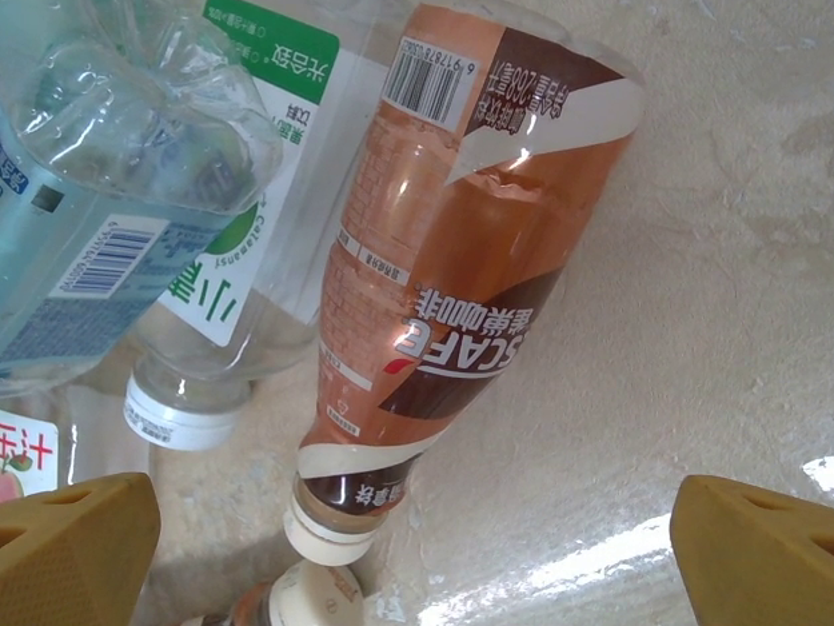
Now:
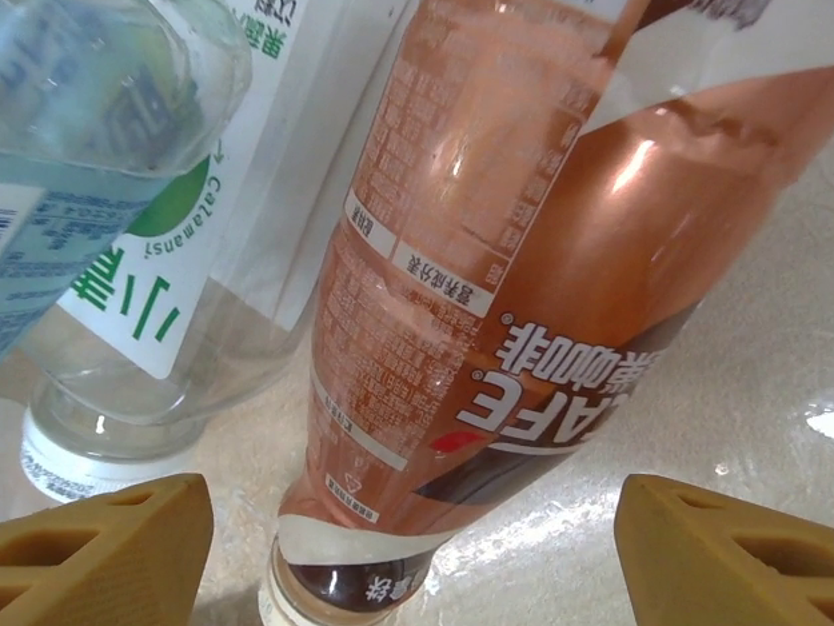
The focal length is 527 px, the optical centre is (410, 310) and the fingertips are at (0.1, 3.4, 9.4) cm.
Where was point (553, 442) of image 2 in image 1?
[458, 367]
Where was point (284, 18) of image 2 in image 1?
[303, 121]
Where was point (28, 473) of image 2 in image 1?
[129, 420]
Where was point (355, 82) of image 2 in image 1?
[348, 156]
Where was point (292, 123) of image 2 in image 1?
[307, 183]
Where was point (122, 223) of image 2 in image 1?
[206, 242]
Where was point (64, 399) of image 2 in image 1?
[157, 367]
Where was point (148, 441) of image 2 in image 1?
[211, 399]
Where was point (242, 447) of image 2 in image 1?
[276, 418]
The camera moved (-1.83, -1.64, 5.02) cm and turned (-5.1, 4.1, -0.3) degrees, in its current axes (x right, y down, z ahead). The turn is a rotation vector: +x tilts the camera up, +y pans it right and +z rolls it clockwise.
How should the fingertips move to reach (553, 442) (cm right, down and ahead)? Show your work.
Match in image 1: (458, 367)
Lens distortion: small
Corrected for the turn = (458, 367) rotated by (5.1, -4.1, 0.3) degrees = (420, 320)
Shift in x = 420 - 553 = -133 px
Pixels from centre = 420 - 410 = 10 px
Depth = (focal length · move right - pixels from centre · move ahead) / shift = (527 · (-1.83) - 10 · 5.02) / (-133) = (-964.41 - 50.2) / (-133) = -1014.61 / (-133) = 7.6 cm
Right of the camera = (x - centre x) · depth / focal length = (553 - 410) · 7.6 / 527 = 2.1 cm
Down from the camera = (y - centre y) · depth / focal length = (442 - 310) · 7.6 / 527 = 1.9 cm
From the fingertips = (right, down, depth) - fingertips = (2.1, 1.9, 7.6) - (0.1, 3.4, 9.4) = (2.0, -1.5, -1.8) cm
Between the fingers? no
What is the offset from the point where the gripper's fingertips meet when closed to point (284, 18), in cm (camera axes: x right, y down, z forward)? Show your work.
Match in image 1: (303, 121)
Lens distortion: too large to triangulate
Estimated depth ≈ 8.3 cm
Right of the camera = (x - centre x) · depth / focal length = (284 - 410) · 8.3 / 527 = -2.0 cm
Down from the camera = (y - centre y) · depth / focal length = (18 - 310) · 8.3 / 527 = -4.6 cm
From the fingertips = (right, down, depth) - fingertips = (-2.0, -4.6, 8.3) - (0.1, 3.4, 9.4) = (-2.1, -8.0, -1.1) cm
Between the fingers? no
